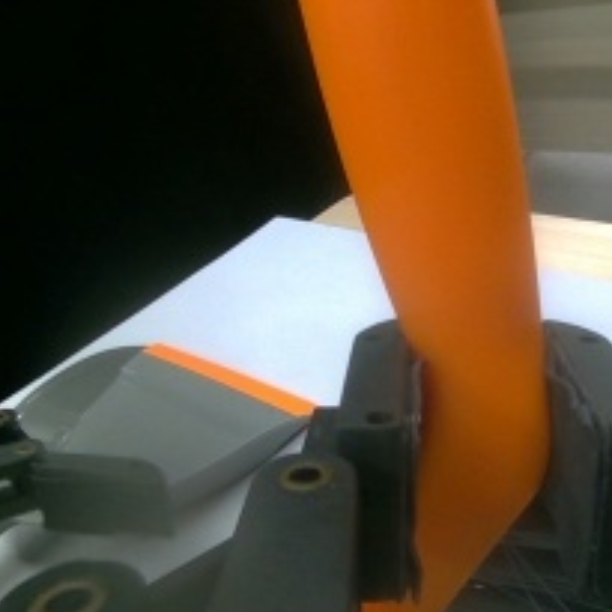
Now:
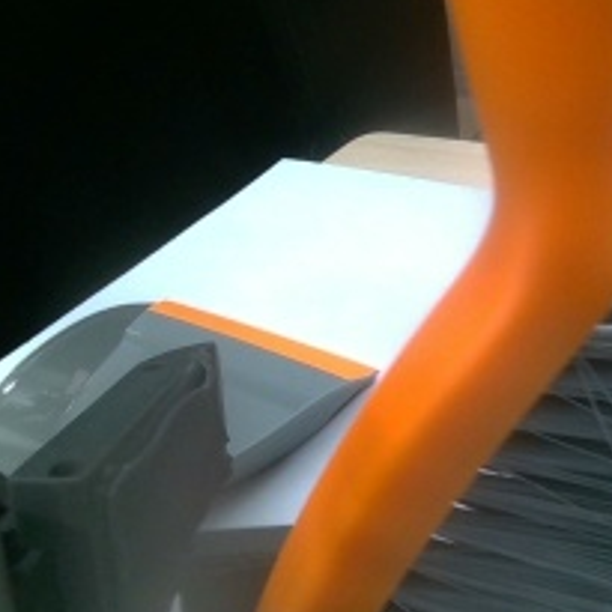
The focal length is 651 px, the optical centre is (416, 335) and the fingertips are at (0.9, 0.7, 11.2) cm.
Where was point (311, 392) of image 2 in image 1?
[261, 424]
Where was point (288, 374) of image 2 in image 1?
[244, 408]
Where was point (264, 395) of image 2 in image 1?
[220, 425]
